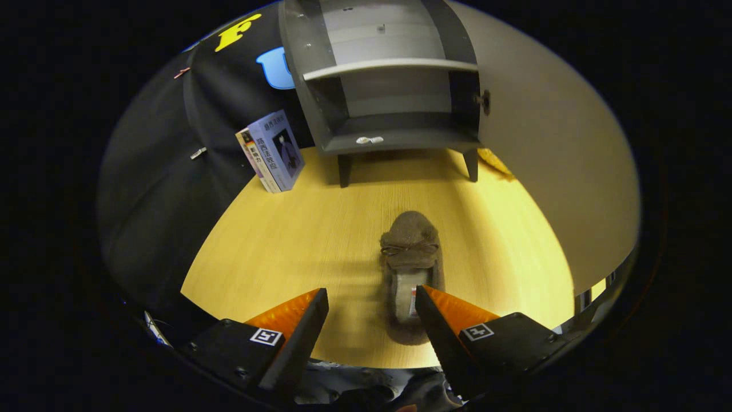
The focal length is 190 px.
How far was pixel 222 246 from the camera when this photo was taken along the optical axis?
40.5 cm

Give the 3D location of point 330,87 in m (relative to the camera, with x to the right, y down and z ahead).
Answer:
(-0.103, -0.370, 0.367)

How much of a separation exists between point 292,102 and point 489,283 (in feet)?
2.879

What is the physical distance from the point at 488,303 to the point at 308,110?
50.5 centimetres

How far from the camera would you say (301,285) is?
0.305m

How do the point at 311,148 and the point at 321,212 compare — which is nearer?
the point at 321,212

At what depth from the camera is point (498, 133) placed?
0.727 ft

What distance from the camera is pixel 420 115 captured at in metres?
0.479

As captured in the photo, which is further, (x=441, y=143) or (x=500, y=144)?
(x=441, y=143)

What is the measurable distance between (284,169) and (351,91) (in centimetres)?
36.4

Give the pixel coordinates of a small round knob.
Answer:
[485,102]

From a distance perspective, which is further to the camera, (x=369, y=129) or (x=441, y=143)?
(x=369, y=129)

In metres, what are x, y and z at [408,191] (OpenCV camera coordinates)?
(0.087, -0.058, 0.428)

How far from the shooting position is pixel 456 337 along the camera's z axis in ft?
0.220

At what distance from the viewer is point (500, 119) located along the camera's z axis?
0.656 feet

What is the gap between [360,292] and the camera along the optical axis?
0.282m

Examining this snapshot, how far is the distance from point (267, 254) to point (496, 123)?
0.534 m

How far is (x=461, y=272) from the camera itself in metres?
0.269
